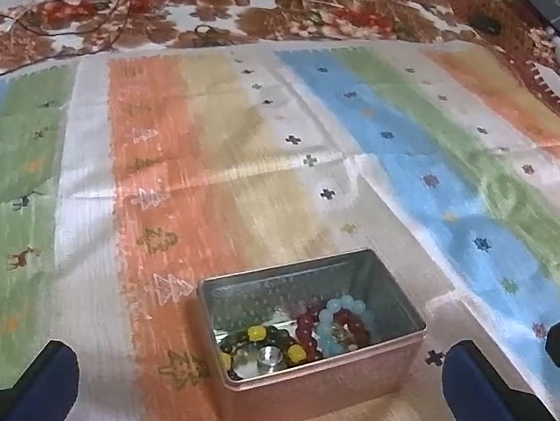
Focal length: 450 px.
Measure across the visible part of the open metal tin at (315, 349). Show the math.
Real size ≈ 11.2 cm
Endpoints: (294, 263), (331, 411)
Size in pixels = √((331 − 294)² + (411 − 263)²) = 153 px
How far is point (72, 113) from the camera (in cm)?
61.2
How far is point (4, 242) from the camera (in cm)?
41.3
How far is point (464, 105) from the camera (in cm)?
72.9
